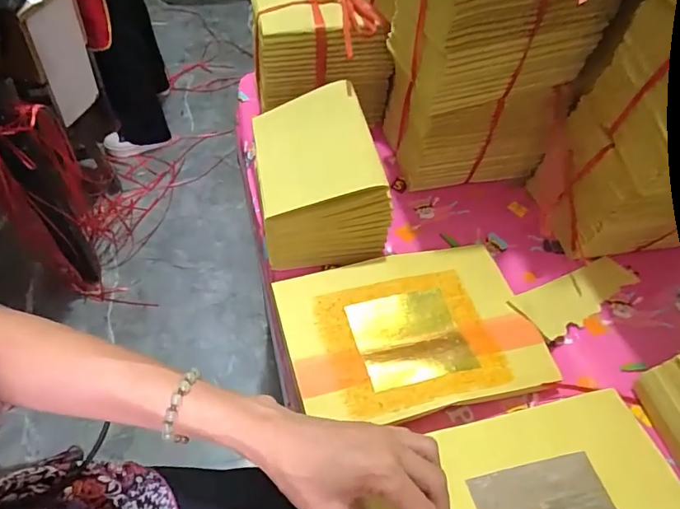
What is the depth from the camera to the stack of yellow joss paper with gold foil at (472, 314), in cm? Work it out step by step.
Edges: (296, 385), (535, 326)
Physical size parallel to the image plane ≈ 23.4 cm
Size in pixels = √((535 - 296)² + (385 - 326)²) = 246 px
Focal length ≈ 470 px
Distance from the camera = focal length × physical size / size in pixels = 470 × 23.4 / 246 = 44.7 cm
